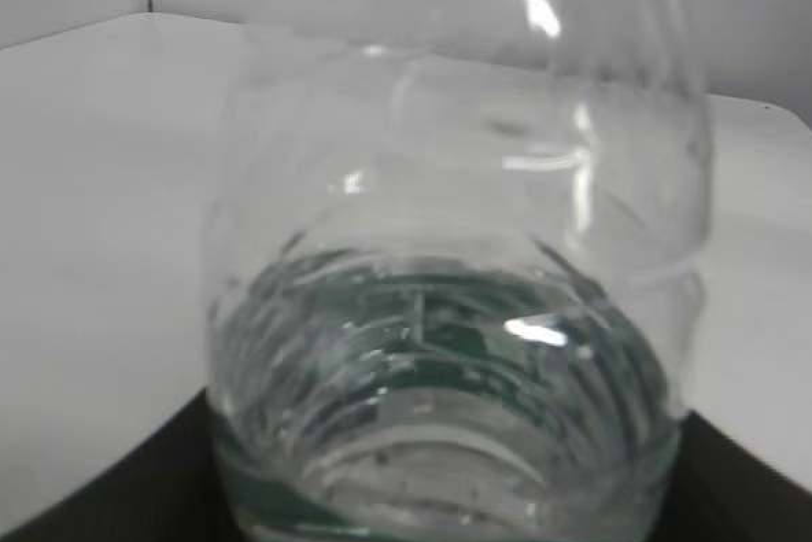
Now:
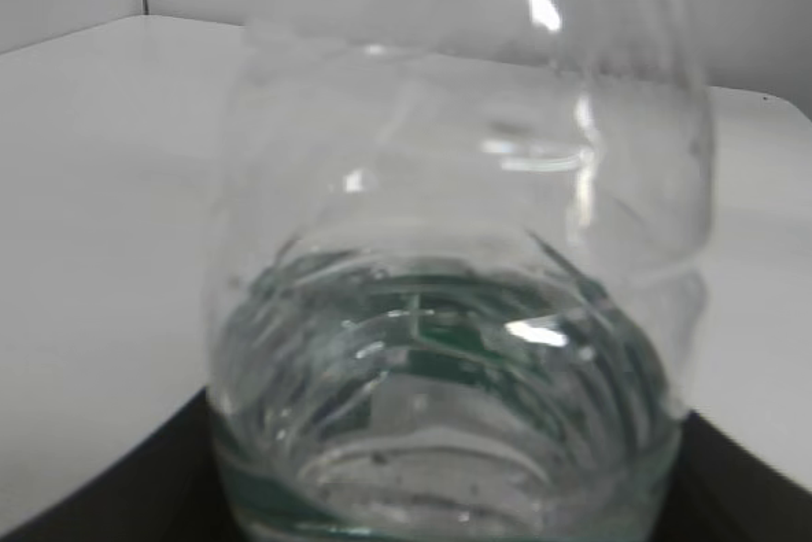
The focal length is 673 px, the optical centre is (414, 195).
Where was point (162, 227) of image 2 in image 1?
[164, 224]
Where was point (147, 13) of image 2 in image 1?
[151, 10]
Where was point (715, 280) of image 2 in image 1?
[716, 288]
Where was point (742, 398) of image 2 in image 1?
[743, 407]
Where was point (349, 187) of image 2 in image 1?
[348, 188]
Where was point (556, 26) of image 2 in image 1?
[554, 30]
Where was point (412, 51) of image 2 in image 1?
[415, 53]
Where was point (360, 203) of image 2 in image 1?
[357, 204]
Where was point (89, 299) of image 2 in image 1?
[90, 296]
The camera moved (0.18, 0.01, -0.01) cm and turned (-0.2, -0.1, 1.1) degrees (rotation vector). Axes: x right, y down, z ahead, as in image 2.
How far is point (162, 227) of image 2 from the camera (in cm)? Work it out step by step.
In image 1: (164, 224)
Lens distortion: small
Without the rotation = (164, 224) rotated by (0.2, 0.1, -1.1) degrees = (166, 226)
Shift in x = 166 - 162 = 4 px, too small to triangulate
Depth by eye ≈ 28.4 cm
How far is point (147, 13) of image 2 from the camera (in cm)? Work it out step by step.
In image 1: (151, 10)
Lens distortion: small
Without the rotation = (151, 10) rotated by (0.2, 0.1, -1.1) degrees = (149, 13)
Shift in x = 149 - 147 = 2 px, too small to triangulate
Depth by eye ≈ 63.4 cm
